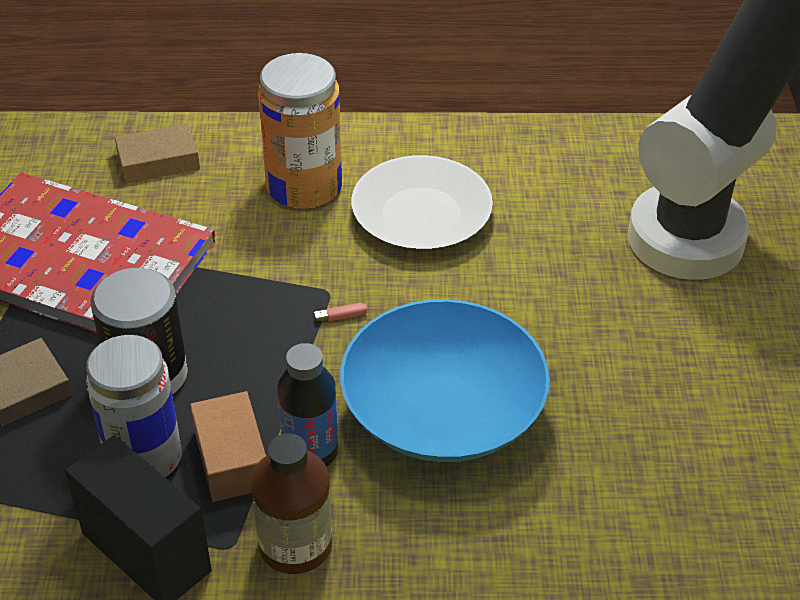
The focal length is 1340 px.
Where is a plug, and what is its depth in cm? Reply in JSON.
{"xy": [341, 312], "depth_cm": 129.9}
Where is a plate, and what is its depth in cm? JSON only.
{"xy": [422, 201], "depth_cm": 142.4}
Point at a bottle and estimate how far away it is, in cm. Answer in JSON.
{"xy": [292, 506], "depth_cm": 103.9}
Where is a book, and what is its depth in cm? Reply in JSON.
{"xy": [84, 246], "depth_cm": 135.0}
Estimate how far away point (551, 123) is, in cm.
152.7
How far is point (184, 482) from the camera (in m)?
1.17
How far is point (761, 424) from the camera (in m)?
1.22
